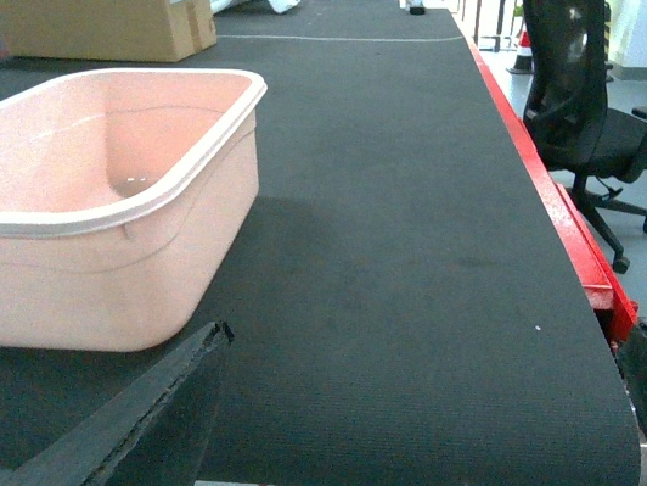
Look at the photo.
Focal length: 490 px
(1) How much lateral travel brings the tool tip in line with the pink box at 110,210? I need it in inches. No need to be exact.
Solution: Roughly 7in left.
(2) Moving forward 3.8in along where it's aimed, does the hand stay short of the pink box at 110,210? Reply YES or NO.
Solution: YES
